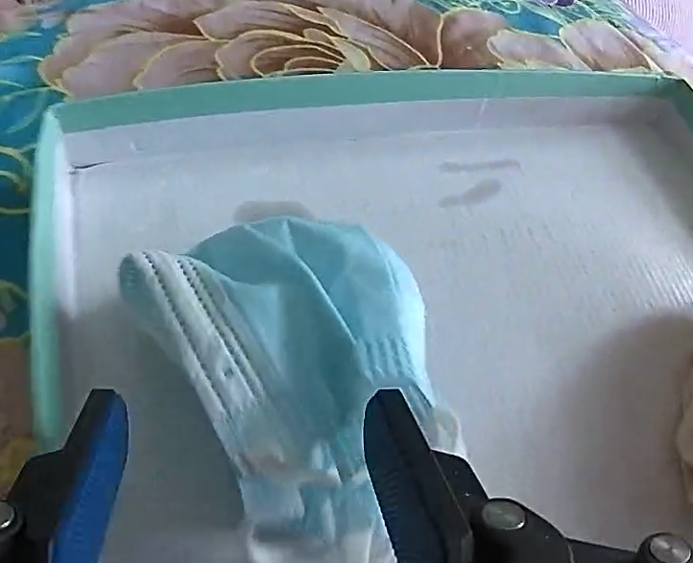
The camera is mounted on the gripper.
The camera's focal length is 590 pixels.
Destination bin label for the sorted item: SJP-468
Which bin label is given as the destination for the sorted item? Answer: SJP-468
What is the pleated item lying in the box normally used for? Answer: Covering the nose and mouth
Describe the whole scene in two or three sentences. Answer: A crumpled light blue disposable face mask lies in a shallow box with a white inside and a green rim. The box rests on a colourful floral fabric, and two dark gripper jaws reach in from the bottom of the view.
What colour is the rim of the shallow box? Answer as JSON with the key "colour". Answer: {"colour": "green"}
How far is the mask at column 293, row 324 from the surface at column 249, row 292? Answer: approx 1.3cm
